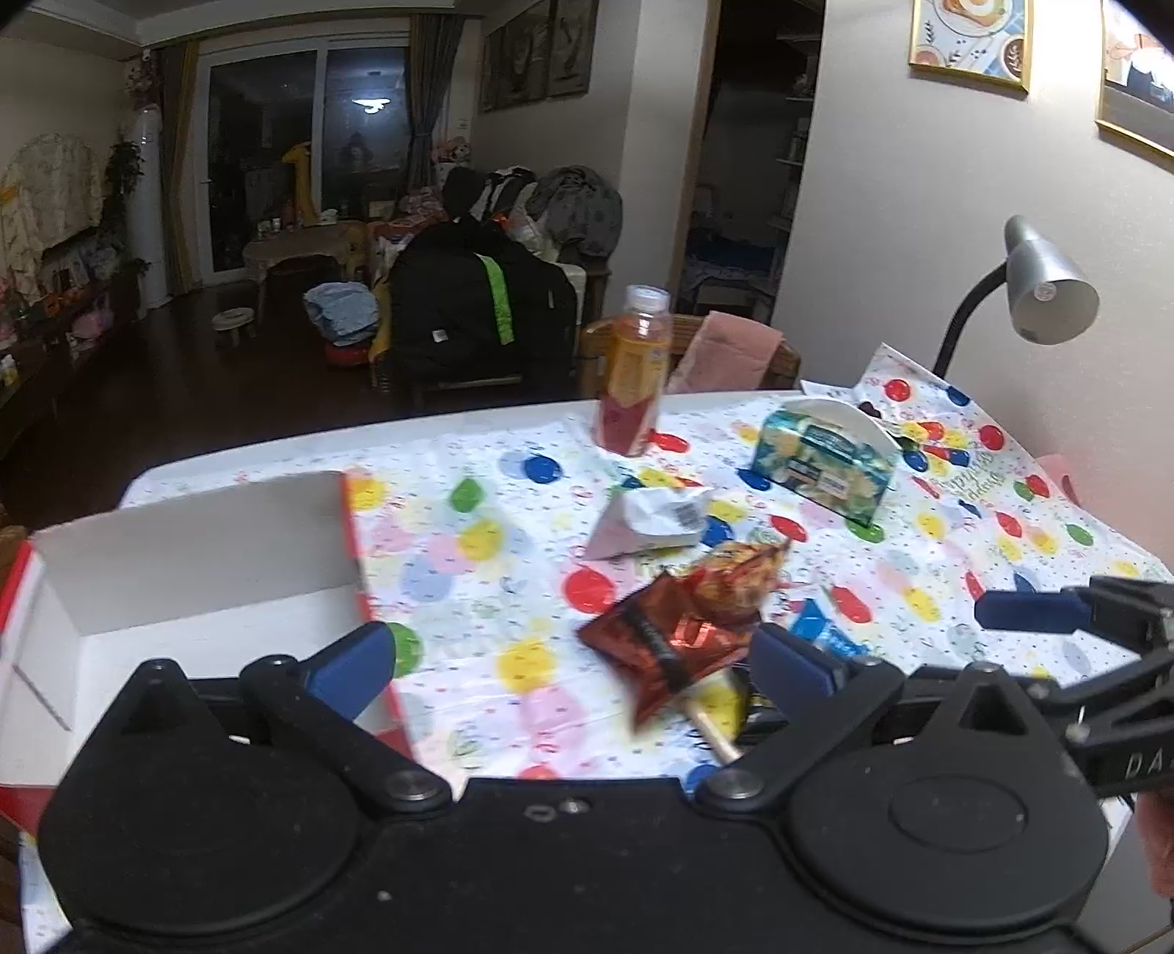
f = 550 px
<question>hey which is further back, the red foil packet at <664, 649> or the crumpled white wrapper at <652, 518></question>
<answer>the crumpled white wrapper</answer>
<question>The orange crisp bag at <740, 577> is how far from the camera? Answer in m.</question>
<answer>0.350 m</answer>
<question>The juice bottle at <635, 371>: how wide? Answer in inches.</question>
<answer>2.6 in</answer>
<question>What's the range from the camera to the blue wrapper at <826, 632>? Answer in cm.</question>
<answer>35.1 cm</answer>
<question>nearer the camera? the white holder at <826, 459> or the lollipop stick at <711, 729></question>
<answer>the lollipop stick</answer>
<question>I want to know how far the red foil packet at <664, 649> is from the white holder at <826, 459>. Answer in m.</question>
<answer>0.324 m</answer>
